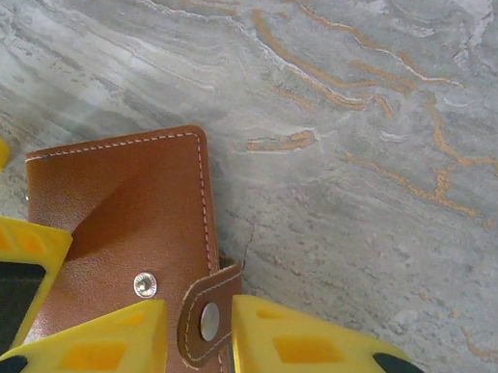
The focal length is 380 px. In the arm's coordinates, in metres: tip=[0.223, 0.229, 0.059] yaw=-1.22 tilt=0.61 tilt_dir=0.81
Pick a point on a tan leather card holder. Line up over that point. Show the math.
Tan leather card holder: at (130, 194)
Spot straight below the gripper: (207, 307)
Gap right in the picture ≈ -0.032 m
Gap up in the picture ≈ 0.032 m
Picture right, in the arm's axes = (cos(yaw), sin(yaw)) = (cos(-1.22), sin(-1.22)) = (0.344, -0.939)
Picture up, in the arm's axes = (-sin(yaw), cos(yaw)) = (0.939, 0.344)
Move = gap right × picture right + gap up × picture up = -0.032 × (0.344, -0.939) + 0.032 × (0.939, 0.344) = (0.019, 0.041) m
Goal = tip + move = (0.223, 0.229) + (0.019, 0.041) = (0.242, 0.270) m
Distance to move = √(0.019² + 0.041²) = 0.045 m
Lined up before moving (within 0.02 m)? 0.045 ≥ 0.02, so no
